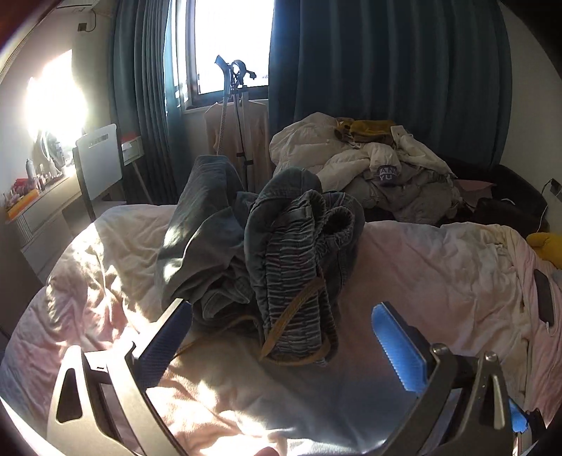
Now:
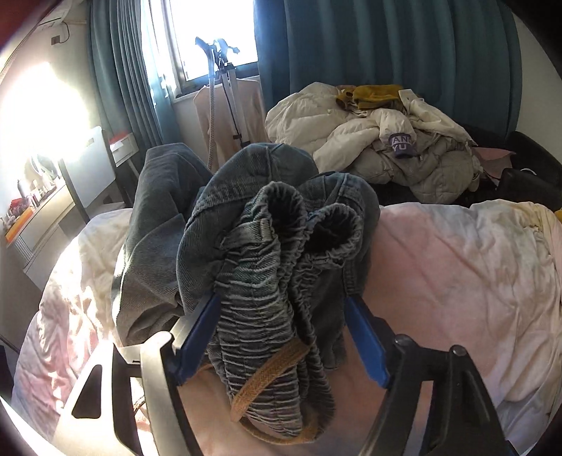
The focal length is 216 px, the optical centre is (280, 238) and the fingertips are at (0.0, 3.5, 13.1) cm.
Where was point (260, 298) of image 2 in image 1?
[302, 247]
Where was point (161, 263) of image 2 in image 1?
[224, 234]
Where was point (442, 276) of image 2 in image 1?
[410, 271]
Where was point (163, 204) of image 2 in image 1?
[220, 197]
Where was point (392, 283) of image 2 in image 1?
[372, 272]
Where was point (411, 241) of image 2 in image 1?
[387, 246]
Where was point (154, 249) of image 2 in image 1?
[219, 224]
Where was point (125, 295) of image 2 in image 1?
[188, 256]
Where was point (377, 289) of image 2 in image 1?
[360, 276]
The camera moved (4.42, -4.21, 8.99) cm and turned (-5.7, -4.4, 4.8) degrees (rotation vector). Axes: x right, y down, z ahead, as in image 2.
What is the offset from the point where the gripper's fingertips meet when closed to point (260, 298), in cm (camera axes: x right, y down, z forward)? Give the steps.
In image 1: (302, 247)
Lens distortion: small
Without the rotation = (302, 247) rotated by (5.7, 4.4, -4.8) degrees = (319, 223)
Disparity in y = 223 − 298 = -75 px
Pixels from centre = 223 − 238 = -15 px
Depth = (focal length × move down − pixels from centre × move ahead) ÷ disparity = (216 × (-4.21) − (-15) × 8.99) ÷ (-75) = (-909.36 − (-134.85)) ÷ (-75) = -774.51 ÷ (-75) = 10.3 cm
Right of the camera = (x − centre x) × depth ÷ focal length = (260 − 280) × 10.3 ÷ 216 = -1.0 cm
Down from the camera = (y − centre y) × depth ÷ focal length = (298 − 238) × 10.3 ÷ 216 = 2.9 cm
From the fingertips = (right, down, depth) − fingertips = (-1.0, 2.9, 10.3) − (0.0, 3.5, 13.1) = (-1.0, -0.6, -2.8) cm
If I closed now, would that point be between the fingertips? maybe
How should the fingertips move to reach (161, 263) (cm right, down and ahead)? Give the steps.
In image 1: (224, 234)
Lens distortion: too large to triangulate
Depth by eye ≈ 14.3 cm
Right of the camera ≈ -9.0 cm
Down from the camera ≈ 1.9 cm
From the fingertips = (right, down, depth) − fingertips = (-9.0, 1.9, 14.3) − (0.0, 3.5, 13.1) = (-9.0, -1.6, 1.2) cm
If I closed now, would that point be between the fingertips? no
